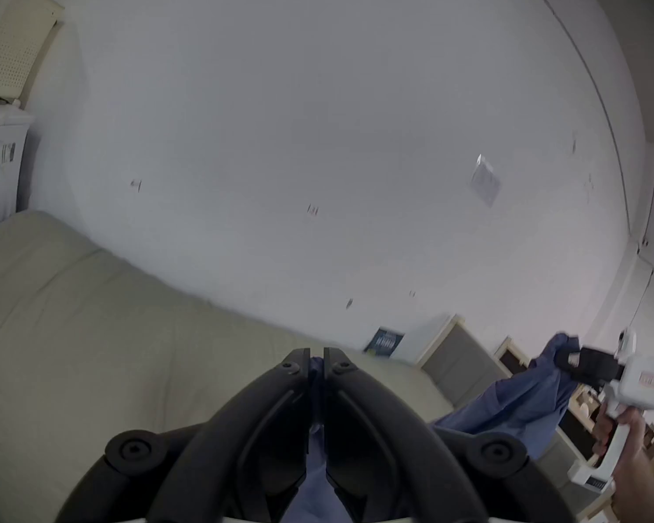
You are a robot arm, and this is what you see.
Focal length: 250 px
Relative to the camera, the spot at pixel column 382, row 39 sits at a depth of 67.3 cm.
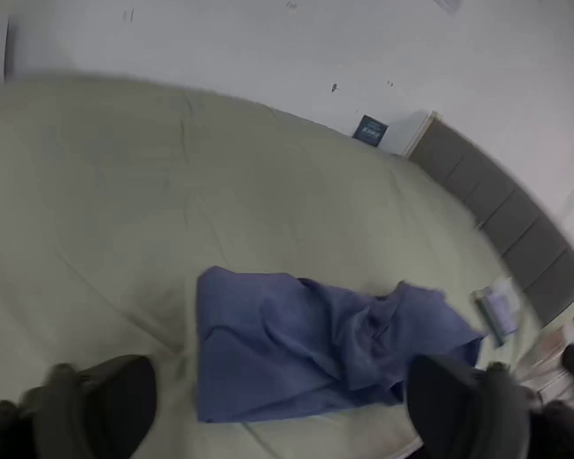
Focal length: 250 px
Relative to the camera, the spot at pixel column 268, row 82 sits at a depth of 100.6 cm.
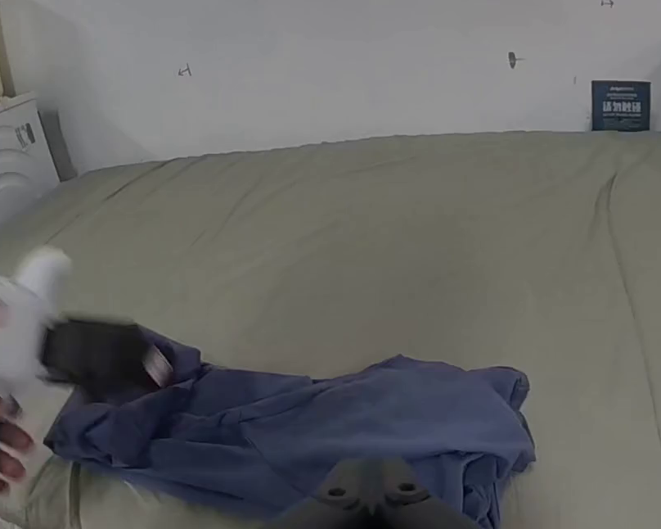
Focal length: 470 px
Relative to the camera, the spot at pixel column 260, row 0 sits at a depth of 119.4 cm.
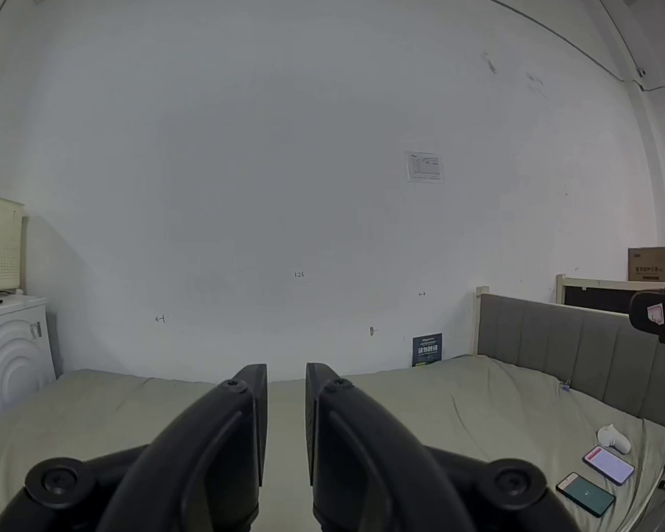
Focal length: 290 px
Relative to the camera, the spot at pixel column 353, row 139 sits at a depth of 132.1 cm.
